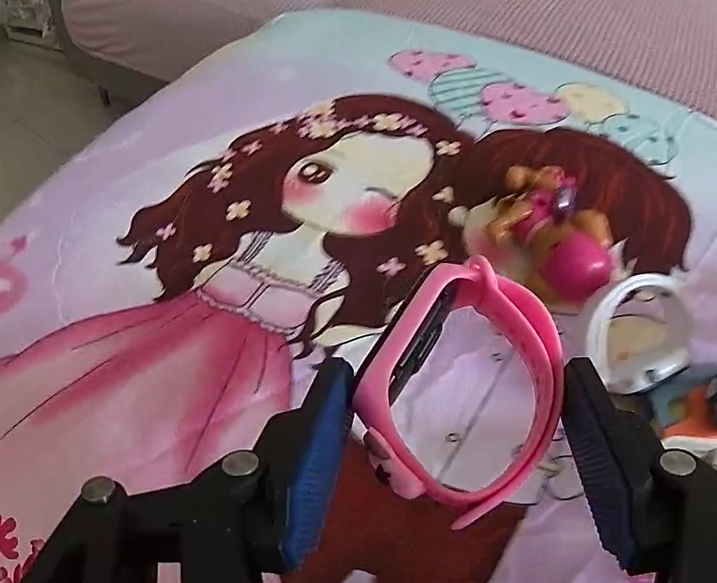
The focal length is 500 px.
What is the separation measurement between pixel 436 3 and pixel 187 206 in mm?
368

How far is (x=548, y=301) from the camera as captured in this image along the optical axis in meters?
0.219

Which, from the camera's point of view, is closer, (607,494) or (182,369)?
(607,494)

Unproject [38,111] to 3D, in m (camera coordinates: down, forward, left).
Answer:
(-0.654, 1.580, 1.317)

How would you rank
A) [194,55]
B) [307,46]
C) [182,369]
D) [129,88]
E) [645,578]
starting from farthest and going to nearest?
[129,88] → [194,55] → [307,46] → [182,369] → [645,578]

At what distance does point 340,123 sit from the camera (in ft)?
0.985

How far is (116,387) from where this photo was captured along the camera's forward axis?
205 mm

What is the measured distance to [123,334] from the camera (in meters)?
0.224

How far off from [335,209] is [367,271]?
42mm

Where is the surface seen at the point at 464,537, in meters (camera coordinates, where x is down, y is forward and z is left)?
(0.092, 0.164, -0.035)

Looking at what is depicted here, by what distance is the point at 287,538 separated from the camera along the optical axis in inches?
2.75

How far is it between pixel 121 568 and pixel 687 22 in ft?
2.155

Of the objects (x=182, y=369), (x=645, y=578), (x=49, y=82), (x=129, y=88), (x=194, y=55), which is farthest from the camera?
(x=49, y=82)

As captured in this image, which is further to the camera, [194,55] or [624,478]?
[194,55]

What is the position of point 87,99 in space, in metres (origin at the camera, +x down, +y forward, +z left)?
(-0.663, 1.539, 1.042)

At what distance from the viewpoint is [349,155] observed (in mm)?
283

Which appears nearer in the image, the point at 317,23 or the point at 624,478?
the point at 624,478

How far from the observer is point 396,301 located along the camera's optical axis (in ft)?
0.753

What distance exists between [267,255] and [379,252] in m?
0.057

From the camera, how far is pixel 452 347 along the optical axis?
214 mm

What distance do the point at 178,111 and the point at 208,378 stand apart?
21.9cm

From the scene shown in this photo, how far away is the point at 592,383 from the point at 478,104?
0.260m

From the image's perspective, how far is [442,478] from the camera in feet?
0.586
